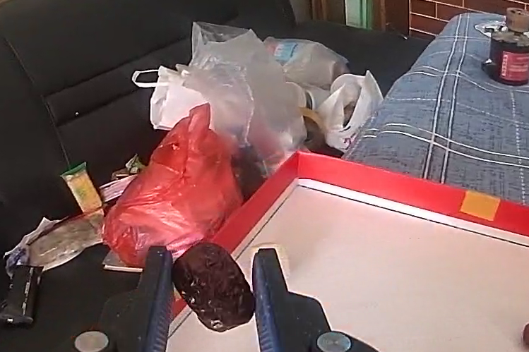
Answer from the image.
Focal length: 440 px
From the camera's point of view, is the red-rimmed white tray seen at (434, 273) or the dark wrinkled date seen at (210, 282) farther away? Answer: The red-rimmed white tray
